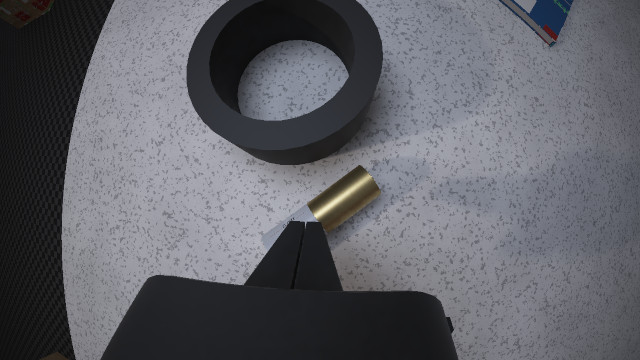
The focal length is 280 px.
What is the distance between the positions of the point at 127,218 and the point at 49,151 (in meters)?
1.488

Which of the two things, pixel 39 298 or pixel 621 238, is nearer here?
pixel 621 238

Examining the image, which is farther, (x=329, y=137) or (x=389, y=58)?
(x=389, y=58)

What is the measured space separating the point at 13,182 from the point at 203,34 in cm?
198.6

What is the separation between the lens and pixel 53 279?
913 mm

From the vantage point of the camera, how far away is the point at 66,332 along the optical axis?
885 mm

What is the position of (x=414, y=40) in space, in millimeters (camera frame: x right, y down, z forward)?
(67, -100, 178)

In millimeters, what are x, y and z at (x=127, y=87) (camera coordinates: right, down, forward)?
(-159, -76, 188)

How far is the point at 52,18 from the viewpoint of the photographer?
3.580 ft

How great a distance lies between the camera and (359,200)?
150 millimetres

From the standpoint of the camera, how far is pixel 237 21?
0.140 metres

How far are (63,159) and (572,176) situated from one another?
164.4cm

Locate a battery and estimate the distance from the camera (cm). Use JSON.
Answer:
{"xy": [332, 204], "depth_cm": 14.9}

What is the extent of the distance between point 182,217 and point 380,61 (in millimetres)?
155

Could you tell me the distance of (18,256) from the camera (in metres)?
0.942

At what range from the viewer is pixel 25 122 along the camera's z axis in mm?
1016

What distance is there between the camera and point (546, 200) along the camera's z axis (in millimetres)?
162
